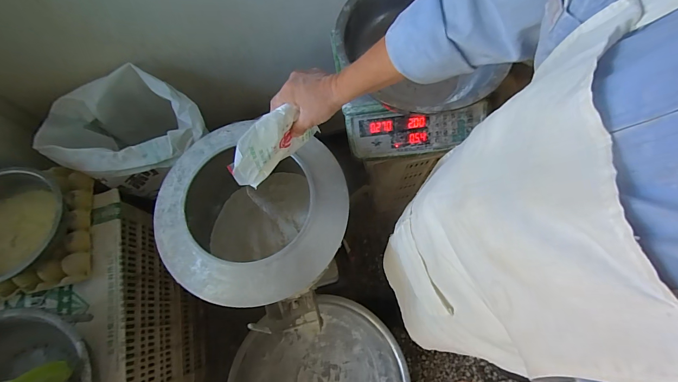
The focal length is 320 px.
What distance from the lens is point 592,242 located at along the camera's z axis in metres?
0.173

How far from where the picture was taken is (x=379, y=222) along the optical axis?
4.400 ft

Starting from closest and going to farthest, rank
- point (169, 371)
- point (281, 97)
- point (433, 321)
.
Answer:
point (281, 97) < point (433, 321) < point (169, 371)

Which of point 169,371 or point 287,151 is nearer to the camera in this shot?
point 287,151

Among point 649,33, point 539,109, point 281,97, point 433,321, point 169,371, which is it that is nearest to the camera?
point 649,33

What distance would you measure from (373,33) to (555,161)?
0.637m

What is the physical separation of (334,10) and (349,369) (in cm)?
114.2

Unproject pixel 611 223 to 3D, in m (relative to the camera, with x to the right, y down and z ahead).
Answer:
(0.136, 0.016, 0.161)

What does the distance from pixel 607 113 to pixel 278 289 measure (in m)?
0.491

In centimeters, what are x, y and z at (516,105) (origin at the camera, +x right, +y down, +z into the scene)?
(12.9, -6.2, 23.4)

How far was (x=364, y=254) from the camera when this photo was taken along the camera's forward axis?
4.183 feet

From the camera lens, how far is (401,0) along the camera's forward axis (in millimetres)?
714

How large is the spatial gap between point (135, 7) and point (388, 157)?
62.5 cm

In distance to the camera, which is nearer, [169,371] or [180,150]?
[180,150]

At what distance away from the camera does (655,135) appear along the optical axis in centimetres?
14.9

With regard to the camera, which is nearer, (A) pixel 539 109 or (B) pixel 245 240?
(A) pixel 539 109

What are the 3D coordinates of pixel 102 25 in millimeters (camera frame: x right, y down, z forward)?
(-508, -355, 691)

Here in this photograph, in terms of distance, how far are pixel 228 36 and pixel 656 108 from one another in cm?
85.4

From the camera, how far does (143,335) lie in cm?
76.8

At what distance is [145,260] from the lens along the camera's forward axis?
821 millimetres

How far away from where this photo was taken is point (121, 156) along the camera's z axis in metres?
0.680

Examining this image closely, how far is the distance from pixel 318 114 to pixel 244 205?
435mm

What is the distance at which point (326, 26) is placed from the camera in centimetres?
86.5
